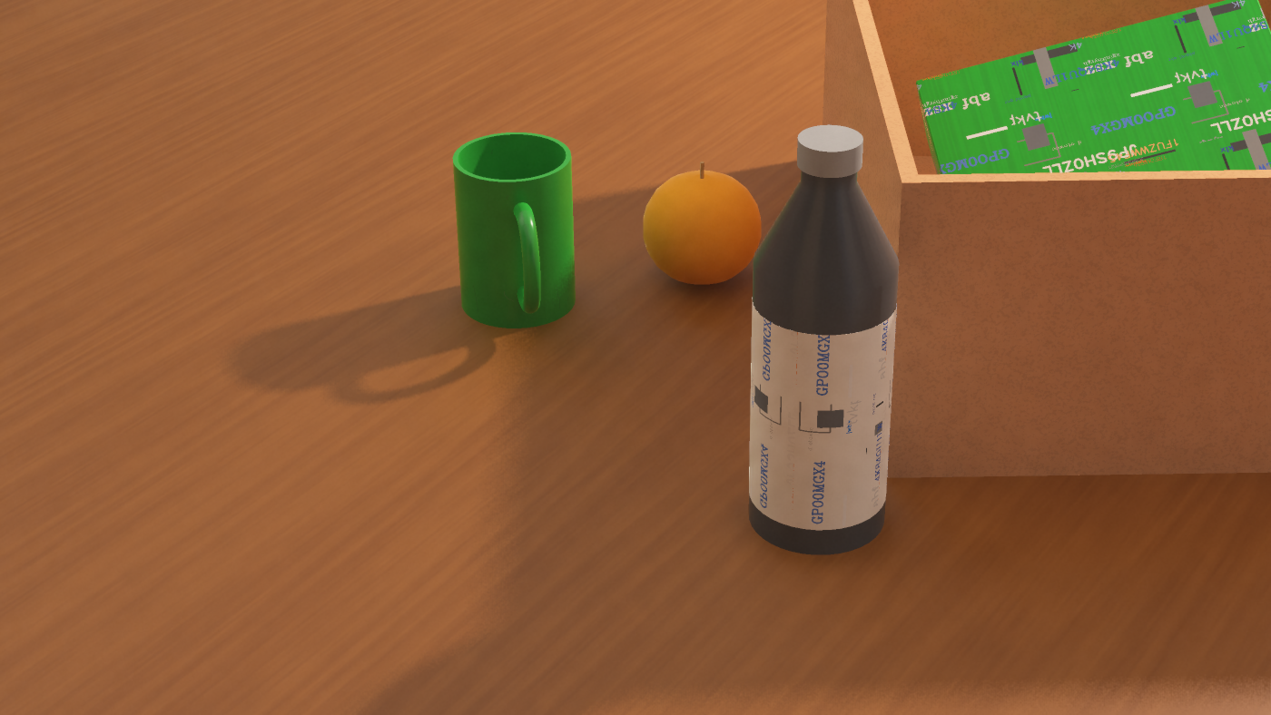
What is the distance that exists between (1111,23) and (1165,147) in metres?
0.23

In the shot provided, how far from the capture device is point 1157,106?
119.7 centimetres

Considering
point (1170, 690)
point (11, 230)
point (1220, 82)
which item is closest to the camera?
point (1170, 690)

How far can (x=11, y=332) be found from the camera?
124.9 centimetres

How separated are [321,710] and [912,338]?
0.34 metres

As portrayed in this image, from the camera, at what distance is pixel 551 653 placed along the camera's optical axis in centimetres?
97.9

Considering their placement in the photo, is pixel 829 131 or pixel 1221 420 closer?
pixel 829 131

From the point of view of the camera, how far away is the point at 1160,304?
1.05 meters

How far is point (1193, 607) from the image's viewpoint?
1.00 meters

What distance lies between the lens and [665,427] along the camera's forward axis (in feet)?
3.77

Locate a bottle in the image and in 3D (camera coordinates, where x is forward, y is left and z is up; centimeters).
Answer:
(822, 357), at (98.7, -8.8, 0.0)

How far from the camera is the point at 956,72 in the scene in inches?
48.90

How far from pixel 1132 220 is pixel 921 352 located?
4.82 inches

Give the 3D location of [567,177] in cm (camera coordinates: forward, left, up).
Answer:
(122.1, 3.9, 10.4)

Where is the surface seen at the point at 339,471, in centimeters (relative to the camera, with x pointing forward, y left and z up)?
(111.5, 15.6, -6.0)

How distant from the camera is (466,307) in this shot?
1.26 m

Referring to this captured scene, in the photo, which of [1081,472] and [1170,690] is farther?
[1081,472]

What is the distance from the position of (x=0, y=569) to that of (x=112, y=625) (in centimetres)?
8.0
